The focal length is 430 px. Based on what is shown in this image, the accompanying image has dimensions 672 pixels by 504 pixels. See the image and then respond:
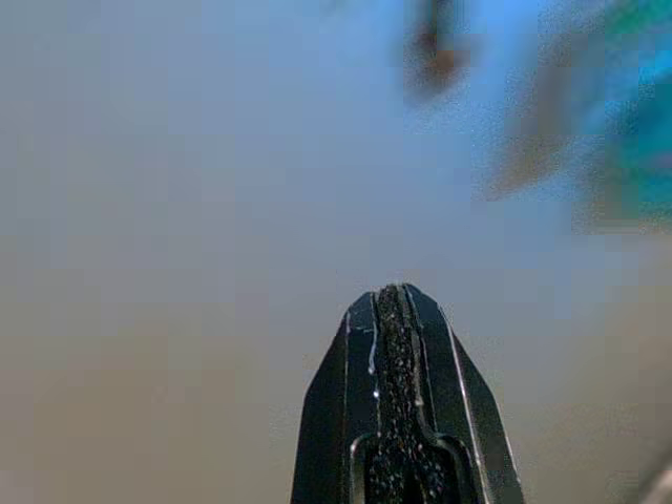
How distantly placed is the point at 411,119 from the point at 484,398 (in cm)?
15.7

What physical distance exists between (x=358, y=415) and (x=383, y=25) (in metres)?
0.167

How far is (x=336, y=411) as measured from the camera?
0.236ft

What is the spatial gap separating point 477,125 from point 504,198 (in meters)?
0.044

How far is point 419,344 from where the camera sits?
0.266 ft

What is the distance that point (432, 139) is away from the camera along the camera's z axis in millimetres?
208

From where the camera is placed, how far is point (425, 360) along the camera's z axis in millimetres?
78

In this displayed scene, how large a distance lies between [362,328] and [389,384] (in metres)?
0.016

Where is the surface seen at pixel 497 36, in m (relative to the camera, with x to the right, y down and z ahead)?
(0.068, -0.093, 0.181)

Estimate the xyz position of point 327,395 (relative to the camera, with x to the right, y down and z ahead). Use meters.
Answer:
(-0.002, 0.026, 0.077)

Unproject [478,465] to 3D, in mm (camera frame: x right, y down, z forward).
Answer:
(21, 32, 63)

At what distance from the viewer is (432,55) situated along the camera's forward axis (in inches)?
7.34

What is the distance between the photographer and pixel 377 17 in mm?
180

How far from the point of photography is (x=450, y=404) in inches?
2.78

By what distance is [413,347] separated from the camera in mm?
81

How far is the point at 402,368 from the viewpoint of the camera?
77 mm

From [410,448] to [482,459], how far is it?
11 millimetres

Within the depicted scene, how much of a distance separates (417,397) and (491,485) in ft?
0.054
